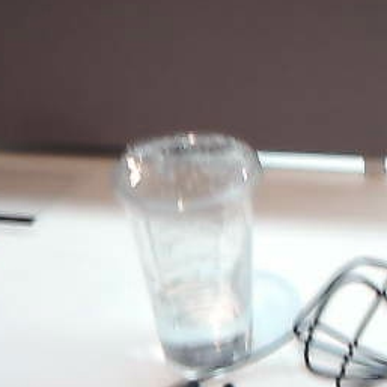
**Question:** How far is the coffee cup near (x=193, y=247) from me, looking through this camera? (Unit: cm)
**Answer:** 43

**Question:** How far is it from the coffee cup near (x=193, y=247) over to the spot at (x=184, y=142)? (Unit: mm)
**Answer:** 83

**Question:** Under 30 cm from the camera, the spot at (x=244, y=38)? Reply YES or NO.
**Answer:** NO

